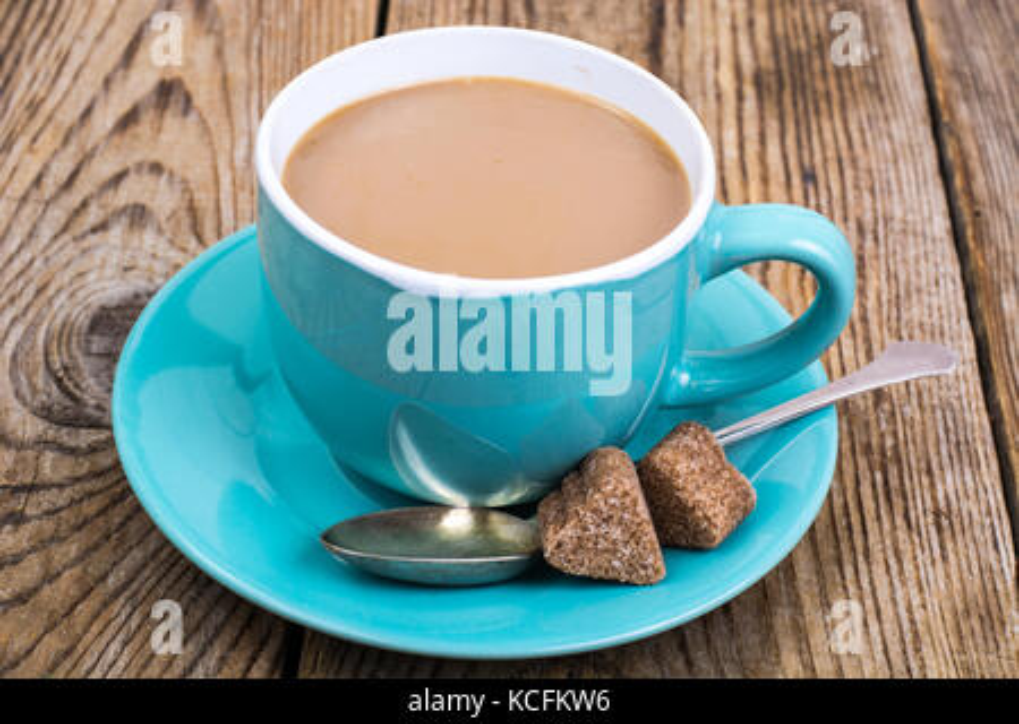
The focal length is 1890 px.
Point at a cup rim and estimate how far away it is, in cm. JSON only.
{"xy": [483, 283], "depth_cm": 35.7}
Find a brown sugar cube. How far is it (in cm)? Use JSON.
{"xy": [601, 523], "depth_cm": 37.9}
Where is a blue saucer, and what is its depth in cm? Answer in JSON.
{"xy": [290, 480], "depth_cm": 41.0}
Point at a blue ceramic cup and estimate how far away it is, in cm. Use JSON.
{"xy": [515, 335], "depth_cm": 36.4}
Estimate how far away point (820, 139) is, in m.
0.540
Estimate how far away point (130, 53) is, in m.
0.541
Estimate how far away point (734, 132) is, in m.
0.539
